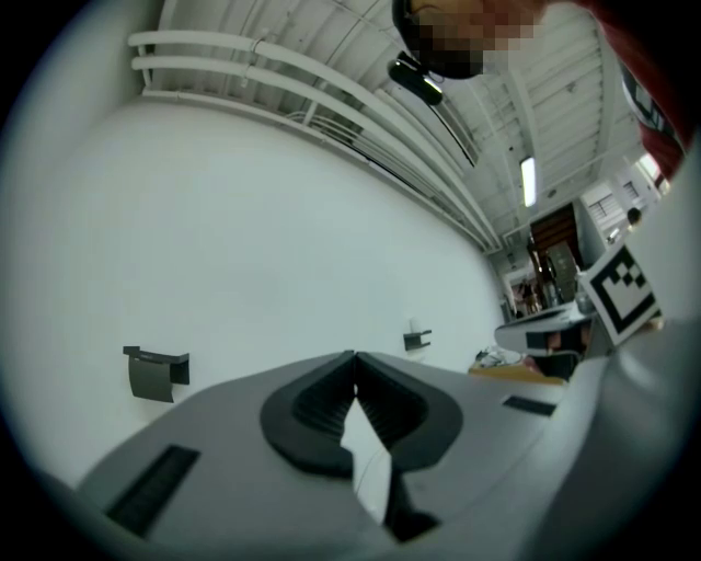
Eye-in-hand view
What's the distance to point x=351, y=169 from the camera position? 120 centimeters.
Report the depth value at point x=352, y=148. 119 centimeters.
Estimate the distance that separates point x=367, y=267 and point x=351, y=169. 88 centimeters.
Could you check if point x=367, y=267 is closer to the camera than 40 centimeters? No.
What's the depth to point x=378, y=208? 120 centimeters.
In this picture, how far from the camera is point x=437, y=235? 179 centimeters.
